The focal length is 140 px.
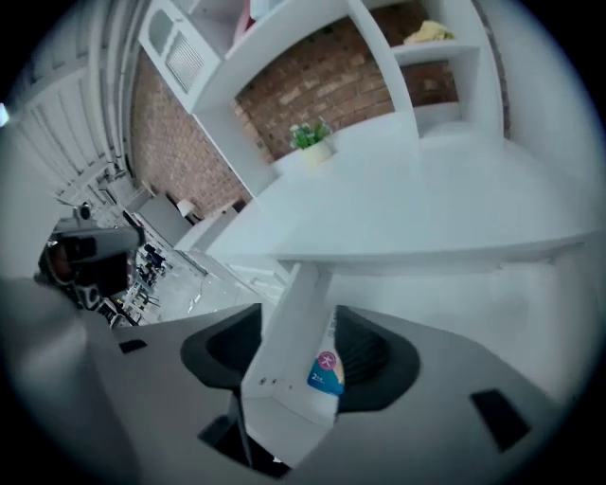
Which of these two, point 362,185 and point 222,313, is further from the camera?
point 362,185

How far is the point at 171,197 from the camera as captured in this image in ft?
6.086

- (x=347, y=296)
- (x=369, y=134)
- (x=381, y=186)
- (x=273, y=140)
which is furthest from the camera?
(x=273, y=140)

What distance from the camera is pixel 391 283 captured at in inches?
9.53

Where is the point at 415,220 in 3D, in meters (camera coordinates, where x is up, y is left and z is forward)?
(0.024, -0.156, 0.160)

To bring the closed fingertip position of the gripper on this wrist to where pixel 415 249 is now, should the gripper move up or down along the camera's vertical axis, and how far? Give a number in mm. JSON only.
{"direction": "up", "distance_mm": 40}

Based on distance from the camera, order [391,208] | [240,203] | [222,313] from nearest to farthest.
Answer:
1. [222,313]
2. [391,208]
3. [240,203]

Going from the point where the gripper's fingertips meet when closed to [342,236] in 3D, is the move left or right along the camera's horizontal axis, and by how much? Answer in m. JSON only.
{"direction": "right", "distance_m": 0.073}

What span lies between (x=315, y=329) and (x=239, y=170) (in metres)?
0.713

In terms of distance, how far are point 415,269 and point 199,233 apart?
138.8 centimetres

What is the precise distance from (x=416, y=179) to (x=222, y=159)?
1256mm

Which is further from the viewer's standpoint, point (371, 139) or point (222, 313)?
point (371, 139)

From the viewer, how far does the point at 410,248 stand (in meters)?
0.141

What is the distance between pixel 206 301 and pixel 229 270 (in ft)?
5.346

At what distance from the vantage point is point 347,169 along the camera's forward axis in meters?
0.385

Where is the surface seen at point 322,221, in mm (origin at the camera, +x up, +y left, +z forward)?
(32, -44, 267)

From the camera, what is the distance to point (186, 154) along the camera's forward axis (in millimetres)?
1056

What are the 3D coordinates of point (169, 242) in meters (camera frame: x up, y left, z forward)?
(-0.066, 2.073, 1.805)

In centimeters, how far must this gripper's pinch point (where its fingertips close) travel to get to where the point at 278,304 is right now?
15.8

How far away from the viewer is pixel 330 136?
551 mm

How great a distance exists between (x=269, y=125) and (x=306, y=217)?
720mm

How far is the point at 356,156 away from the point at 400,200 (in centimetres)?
30.9

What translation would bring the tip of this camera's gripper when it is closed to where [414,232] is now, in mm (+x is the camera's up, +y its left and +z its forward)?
(60, -152, 44)

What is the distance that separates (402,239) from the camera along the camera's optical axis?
0.154 m

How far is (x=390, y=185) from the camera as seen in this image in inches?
9.25

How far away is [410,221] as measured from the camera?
16.4 cm

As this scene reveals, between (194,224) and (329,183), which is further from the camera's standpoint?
(194,224)
